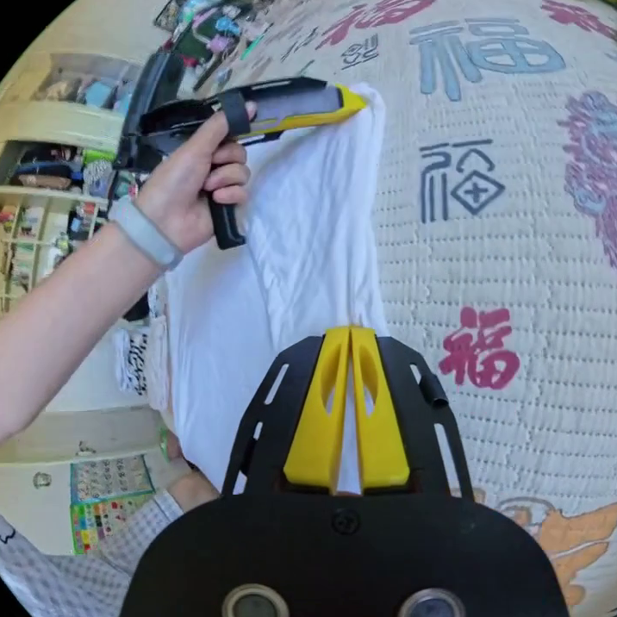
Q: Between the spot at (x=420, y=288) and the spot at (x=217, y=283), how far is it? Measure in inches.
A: Looks like 10.4 inches.
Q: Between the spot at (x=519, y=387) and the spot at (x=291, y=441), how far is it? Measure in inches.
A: Looks like 4.4 inches.
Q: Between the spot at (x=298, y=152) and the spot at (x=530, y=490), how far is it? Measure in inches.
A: Looks like 12.8 inches.
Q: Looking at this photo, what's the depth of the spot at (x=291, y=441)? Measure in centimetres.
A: Somewhere near 6.6 centimetres.
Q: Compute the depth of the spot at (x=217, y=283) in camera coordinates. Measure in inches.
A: Its depth is about 12.5 inches.
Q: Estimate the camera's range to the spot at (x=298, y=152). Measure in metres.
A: 0.224 metres from the camera.
